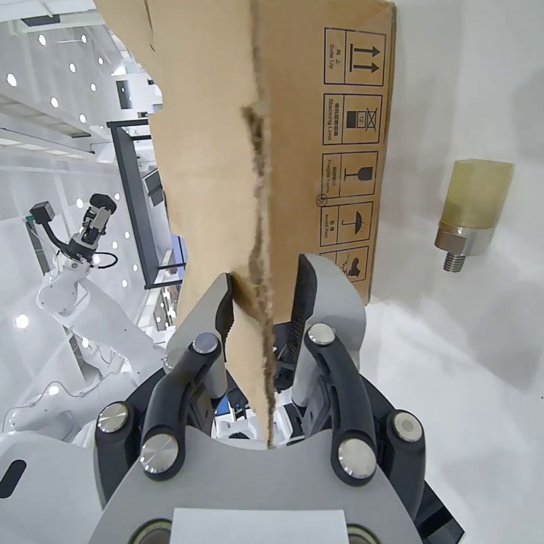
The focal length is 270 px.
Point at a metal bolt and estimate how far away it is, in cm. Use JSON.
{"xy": [474, 205], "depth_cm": 12.4}
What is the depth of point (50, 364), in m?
4.42
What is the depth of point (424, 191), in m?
0.17
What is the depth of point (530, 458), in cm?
12.0
